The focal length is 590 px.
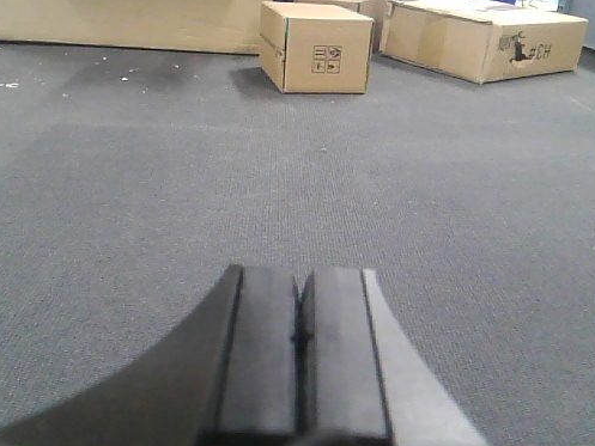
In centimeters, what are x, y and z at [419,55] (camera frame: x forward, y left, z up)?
(93.8, -19.6, 27.0)

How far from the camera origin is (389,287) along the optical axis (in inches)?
14.72

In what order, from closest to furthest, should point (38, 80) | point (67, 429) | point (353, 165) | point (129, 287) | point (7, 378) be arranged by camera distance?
point (67, 429) → point (7, 378) → point (129, 287) → point (353, 165) → point (38, 80)

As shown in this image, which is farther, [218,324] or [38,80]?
[38,80]

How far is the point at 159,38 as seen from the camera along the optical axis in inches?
36.29

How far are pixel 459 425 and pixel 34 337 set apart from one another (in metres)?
0.28

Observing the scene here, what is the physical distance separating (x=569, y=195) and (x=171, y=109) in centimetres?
42.2

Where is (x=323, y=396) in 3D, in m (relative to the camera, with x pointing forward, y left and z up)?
(0.084, -0.004, -0.024)

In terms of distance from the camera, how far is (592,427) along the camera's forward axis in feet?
0.93

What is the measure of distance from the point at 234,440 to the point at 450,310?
0.30m

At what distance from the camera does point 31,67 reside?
2.596ft

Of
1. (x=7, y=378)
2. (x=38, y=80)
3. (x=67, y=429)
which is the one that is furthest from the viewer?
(x=38, y=80)

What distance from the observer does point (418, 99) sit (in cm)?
76.8

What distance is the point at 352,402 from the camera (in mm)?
84

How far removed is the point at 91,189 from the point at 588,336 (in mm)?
363

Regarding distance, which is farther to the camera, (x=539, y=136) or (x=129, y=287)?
(x=539, y=136)

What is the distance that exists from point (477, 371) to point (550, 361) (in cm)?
4.3

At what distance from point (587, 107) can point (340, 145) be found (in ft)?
1.31

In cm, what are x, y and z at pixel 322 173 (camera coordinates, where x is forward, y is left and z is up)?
(52.8, -2.3, 4.4)

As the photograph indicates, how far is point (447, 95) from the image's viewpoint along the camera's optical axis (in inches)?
31.37

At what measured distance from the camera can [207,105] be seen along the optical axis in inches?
27.16

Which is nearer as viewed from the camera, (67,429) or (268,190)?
(67,429)

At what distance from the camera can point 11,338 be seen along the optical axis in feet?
1.00
